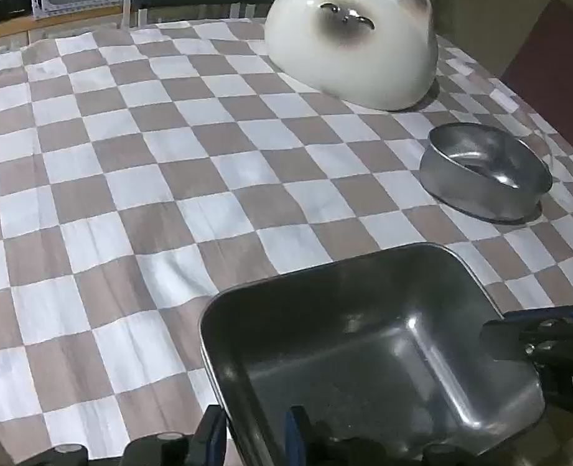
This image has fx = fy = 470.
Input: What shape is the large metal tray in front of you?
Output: It is a rectangle with rounded corners.
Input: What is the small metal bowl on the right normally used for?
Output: Holding food or liquid.
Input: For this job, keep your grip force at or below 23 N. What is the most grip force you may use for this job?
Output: 23 N.
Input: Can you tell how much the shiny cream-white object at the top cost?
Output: No, I can't tell its price.
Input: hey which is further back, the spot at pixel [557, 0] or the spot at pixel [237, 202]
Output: The spot at pixel [557, 0]
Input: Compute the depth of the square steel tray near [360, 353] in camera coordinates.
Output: ~9 inches
